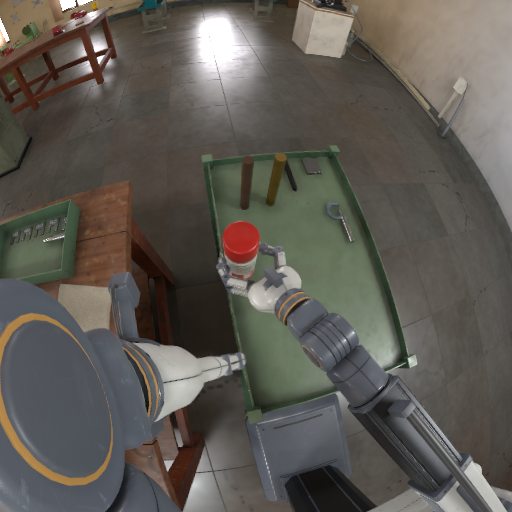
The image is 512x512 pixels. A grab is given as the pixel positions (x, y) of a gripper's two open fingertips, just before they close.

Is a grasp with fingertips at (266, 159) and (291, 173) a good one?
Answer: Yes

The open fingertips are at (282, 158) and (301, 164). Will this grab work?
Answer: No

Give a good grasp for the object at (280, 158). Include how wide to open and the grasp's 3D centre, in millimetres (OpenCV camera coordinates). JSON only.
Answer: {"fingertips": [[268, 164], [288, 168]], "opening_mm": 45, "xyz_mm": [49, -196, 517]}

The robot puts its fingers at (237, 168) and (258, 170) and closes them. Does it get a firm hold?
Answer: Yes

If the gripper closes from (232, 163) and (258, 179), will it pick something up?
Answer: Yes

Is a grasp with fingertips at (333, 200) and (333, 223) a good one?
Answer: Yes

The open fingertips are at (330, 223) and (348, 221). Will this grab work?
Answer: Yes

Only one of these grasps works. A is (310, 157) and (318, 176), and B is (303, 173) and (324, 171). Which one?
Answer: B

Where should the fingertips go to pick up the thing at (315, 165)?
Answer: [[301, 170], [320, 163]]

